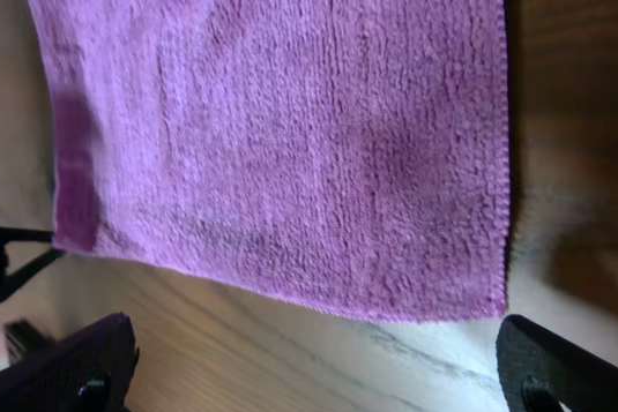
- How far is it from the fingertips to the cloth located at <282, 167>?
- 80 millimetres.
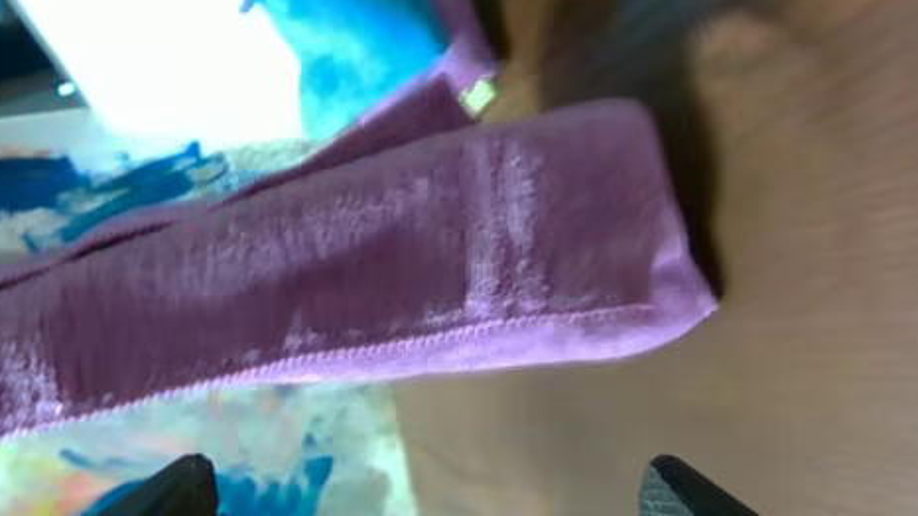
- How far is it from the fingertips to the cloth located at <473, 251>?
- 96 millimetres.
